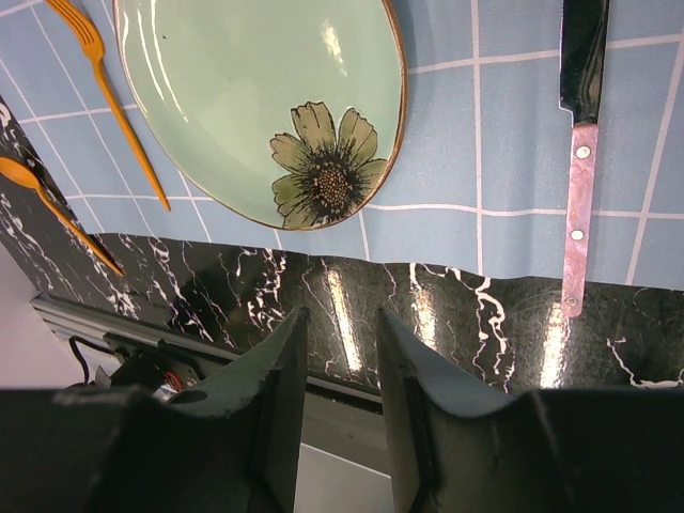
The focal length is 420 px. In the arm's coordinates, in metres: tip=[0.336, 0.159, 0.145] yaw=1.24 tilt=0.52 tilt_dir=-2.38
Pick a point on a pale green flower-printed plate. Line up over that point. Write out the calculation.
Pale green flower-printed plate: at (274, 100)
Going straight down, the gripper lands at: (446, 171)
Offset right in the picture ≈ -0.111 m
Offset up in the picture ≈ 0.030 m
Picture right, in the arm's axes = (cos(yaw), sin(yaw)) = (cos(1.24), sin(1.24)) = (0.325, 0.946)
Picture up, in the arm's axes = (-sin(yaw), cos(yaw)) = (-0.946, 0.325)
Move = offset right · picture right + offset up · picture up = -0.111 · (0.325, 0.946) + 0.030 · (-0.946, 0.325) = (-0.064, -0.095) m
New position = tip + move = (0.336, 0.159) + (-0.064, -0.095) = (0.272, 0.064) m
Distance to move = √((-0.064)² + (-0.095)²) = 0.115 m
Lined up to begin with (within 0.02 m)? 0.115 ≥ 0.02, so no
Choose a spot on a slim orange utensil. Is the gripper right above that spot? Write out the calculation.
Slim orange utensil: at (81, 26)
Going straight down, the gripper lands at: (446, 171)
Offset right in the picture ≈ -0.276 m
Offset up in the picture ≈ 0.063 m
Picture right, in the arm's axes = (cos(yaw), sin(yaw)) = (cos(1.24), sin(1.24)) = (0.325, 0.946)
Picture up, in the arm's axes = (-sin(yaw), cos(yaw)) = (-0.946, 0.325)
Move = offset right · picture right + offset up · picture up = -0.276 · (0.325, 0.946) + 0.063 · (-0.946, 0.325) = (-0.149, -0.241) m
New position = tip + move = (0.336, 0.159) + (-0.149, -0.241) = (0.187, -0.082) m
Distance to move = √((-0.149)² + (-0.241)²) = 0.283 m
Lined up (within 0.02 m)? 0.283 ≥ 0.02, so no
